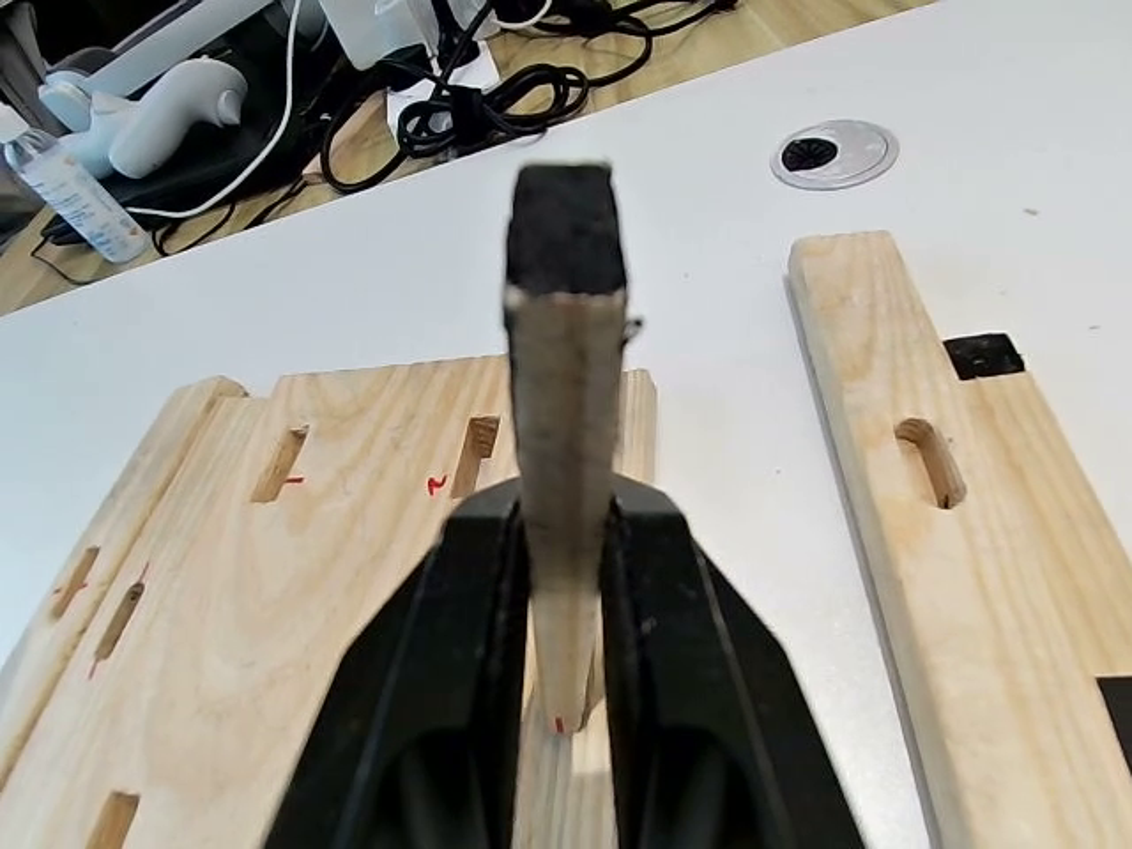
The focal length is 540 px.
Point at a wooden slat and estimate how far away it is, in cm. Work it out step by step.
Position in the image: (1003, 588)
Edges: (869, 569), (1099, 506)
Span in pixels = sqrt((1099 - 869)**2 + (569 - 506)**2) = 238 px
Real span ~ 6.3 cm
Distance = focal length * real span / span in pixels = 540 * 6.3 / 238 = 14.3 cm
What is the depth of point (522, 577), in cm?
8.0
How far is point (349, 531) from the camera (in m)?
0.185
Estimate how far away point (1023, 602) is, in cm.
13.2
